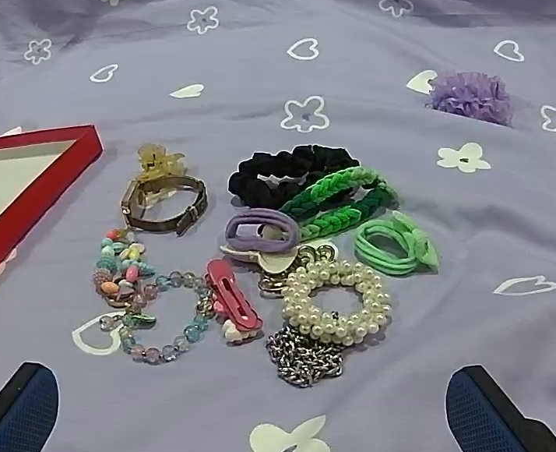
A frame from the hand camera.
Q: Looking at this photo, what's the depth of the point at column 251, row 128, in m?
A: about 0.419 metres
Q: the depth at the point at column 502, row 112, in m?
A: about 0.369 metres
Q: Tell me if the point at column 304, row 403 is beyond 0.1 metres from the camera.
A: yep
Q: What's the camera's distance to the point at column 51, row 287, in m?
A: about 0.301 metres
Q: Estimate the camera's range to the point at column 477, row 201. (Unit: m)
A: about 0.303 metres
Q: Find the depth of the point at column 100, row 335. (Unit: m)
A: about 0.261 metres
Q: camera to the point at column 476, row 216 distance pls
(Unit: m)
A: about 0.296 metres
